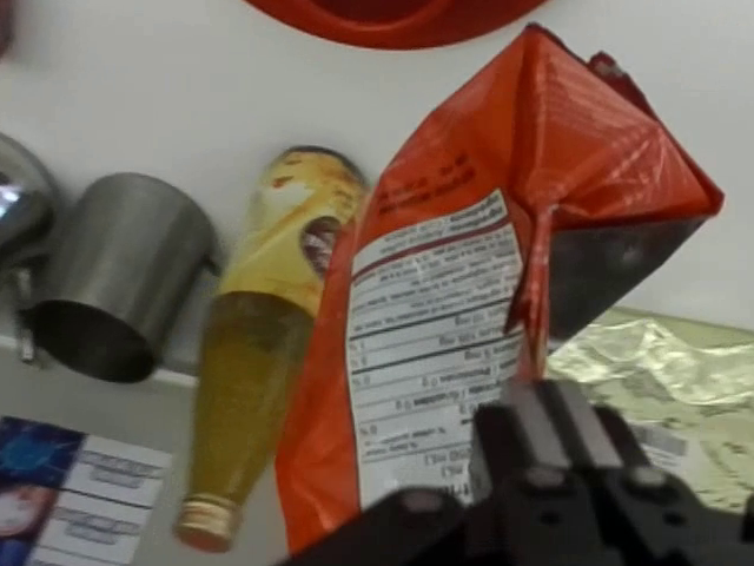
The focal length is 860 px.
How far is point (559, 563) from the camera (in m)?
0.10
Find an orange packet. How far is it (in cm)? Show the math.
Position in the image: (438, 242)
Endpoints: (280, 504), (637, 89)
Apparent size = sqrt((637 - 280)^2 + (504 - 89)^2) = 547 px
True size ≈ 12.7 cm
Distance from the camera = focal length * true size / apparent size = 860 * 12.7 / 547 = 20.0 cm
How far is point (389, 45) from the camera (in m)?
0.49
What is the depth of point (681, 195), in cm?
20.1
